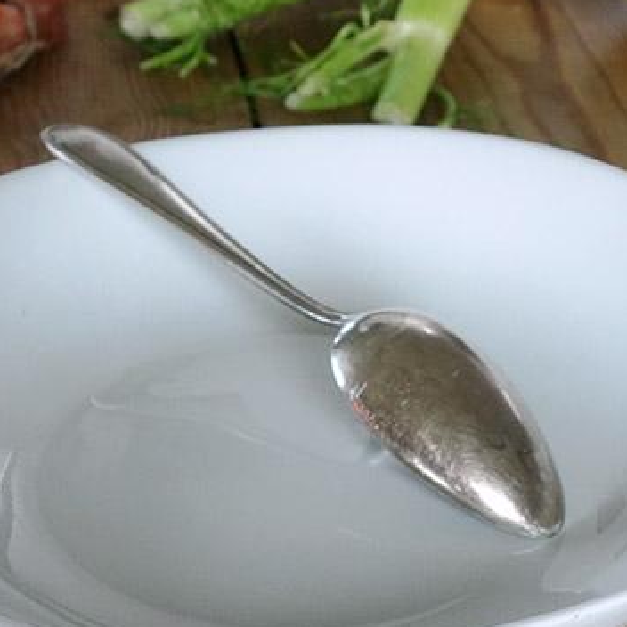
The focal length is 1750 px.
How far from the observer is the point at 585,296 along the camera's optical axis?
543 mm

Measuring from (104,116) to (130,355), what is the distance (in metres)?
0.27

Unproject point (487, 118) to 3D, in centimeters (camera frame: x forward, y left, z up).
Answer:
(79, -8, 9)

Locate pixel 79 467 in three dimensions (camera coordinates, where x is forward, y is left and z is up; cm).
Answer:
(50, 7, -4)

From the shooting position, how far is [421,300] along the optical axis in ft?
1.87

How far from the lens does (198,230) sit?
564mm

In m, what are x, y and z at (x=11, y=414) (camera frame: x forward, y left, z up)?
(0.51, 0.09, -0.03)

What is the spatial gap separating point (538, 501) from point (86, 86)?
1.39ft

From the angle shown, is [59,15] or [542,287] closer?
[542,287]

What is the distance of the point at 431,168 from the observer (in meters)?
0.59

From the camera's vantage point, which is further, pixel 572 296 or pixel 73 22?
pixel 73 22

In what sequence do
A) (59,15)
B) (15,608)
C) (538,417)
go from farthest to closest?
(59,15), (538,417), (15,608)

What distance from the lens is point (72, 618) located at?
0.42 m

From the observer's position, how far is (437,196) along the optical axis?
0.59m

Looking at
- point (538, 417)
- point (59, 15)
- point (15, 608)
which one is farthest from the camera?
point (59, 15)

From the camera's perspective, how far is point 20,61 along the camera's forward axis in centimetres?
82

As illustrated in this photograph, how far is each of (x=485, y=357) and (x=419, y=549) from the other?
9 centimetres

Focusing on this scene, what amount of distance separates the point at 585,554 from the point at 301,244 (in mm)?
179

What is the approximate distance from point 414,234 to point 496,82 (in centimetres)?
26

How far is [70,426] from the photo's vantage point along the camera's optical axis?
1.70 ft

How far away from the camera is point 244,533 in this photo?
48 cm

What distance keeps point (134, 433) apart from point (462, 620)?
13cm
